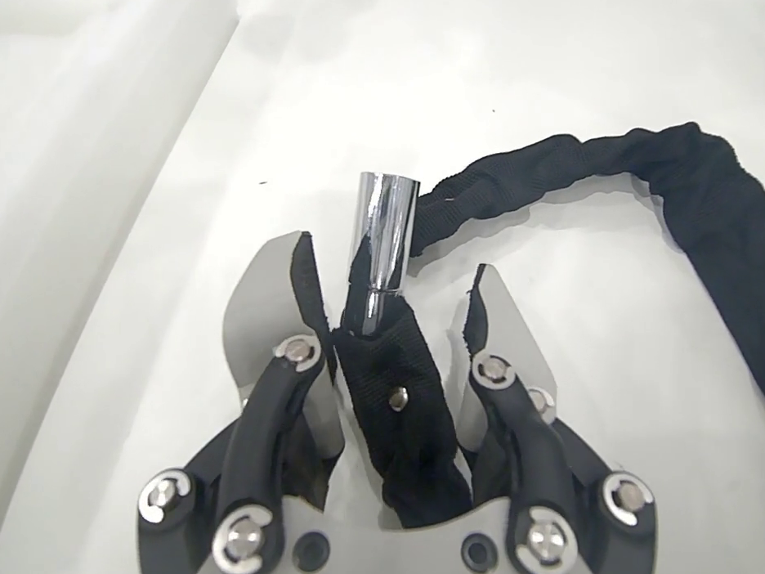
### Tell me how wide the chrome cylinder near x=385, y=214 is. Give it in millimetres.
Somewhere near 18 millimetres.

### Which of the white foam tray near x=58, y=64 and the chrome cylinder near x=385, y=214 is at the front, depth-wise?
The chrome cylinder is closest.

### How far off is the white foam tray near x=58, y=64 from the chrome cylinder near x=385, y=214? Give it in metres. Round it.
0.16 metres

